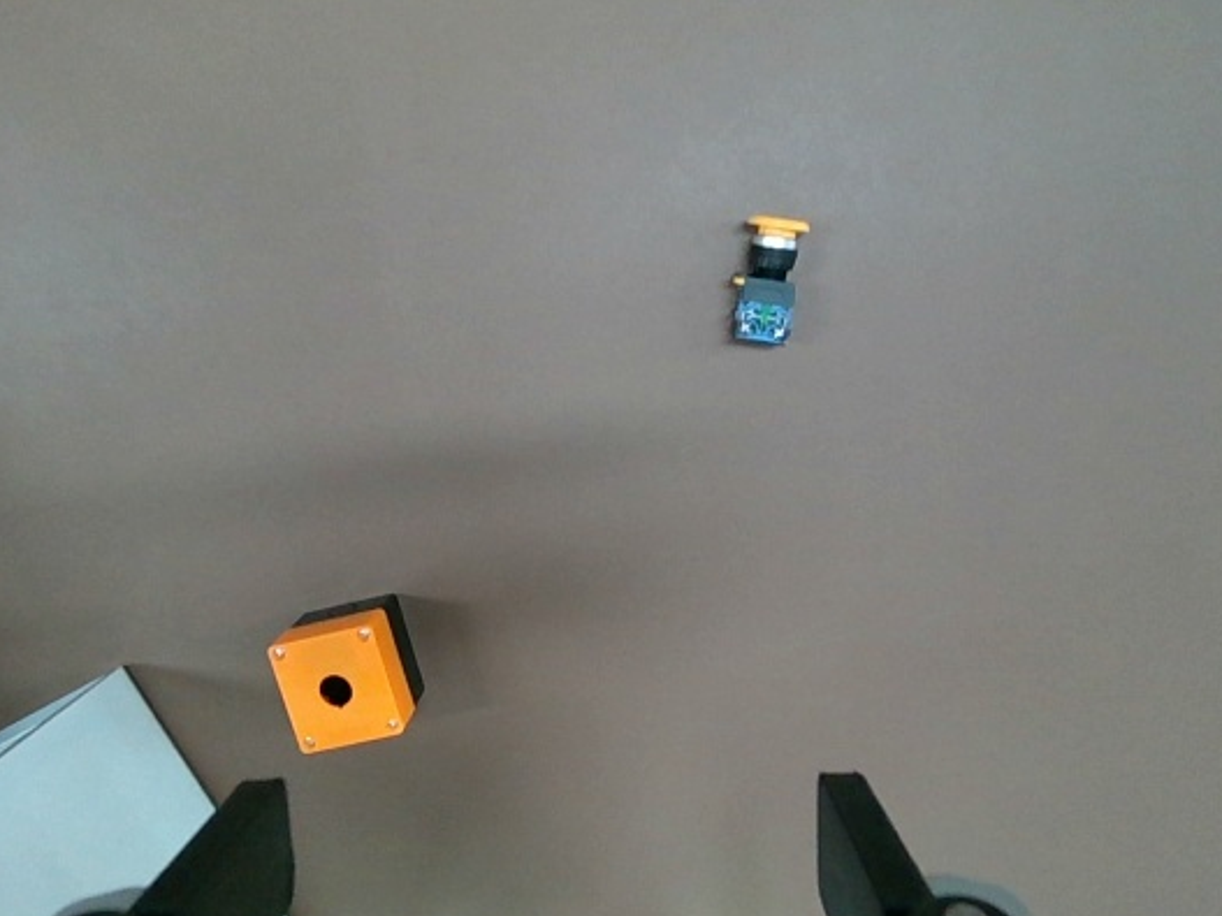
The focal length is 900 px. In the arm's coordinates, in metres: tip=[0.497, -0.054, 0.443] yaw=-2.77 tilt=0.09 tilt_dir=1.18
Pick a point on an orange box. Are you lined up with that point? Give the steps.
Orange box: at (346, 671)
Spot straight below the gripper: (629, 435)
Offset right in the image ≈ -0.181 m
Offset up in the image ≈ -0.142 m
Image right, in the arm's axes = (cos(yaw), sin(yaw)) = (cos(-2.77), sin(-2.77)) = (-0.932, -0.363)
Image up, in the arm's axes = (-sin(yaw), cos(yaw)) = (0.363, -0.932)
Move = offset right * image right + offset up * image up = -0.181 * (-0.932, -0.363) + (-0.142) * (0.363, -0.932) = (0.117, 0.198) m
Goal = tip + move = (0.497, -0.054) + (0.117, 0.198) = (0.614, 0.144) m
Length of the move = sqrt(0.117^2 + 0.198^2) = 0.230 m
Lined up (within 0.02 m)? 0.230 >= 0.02, so no
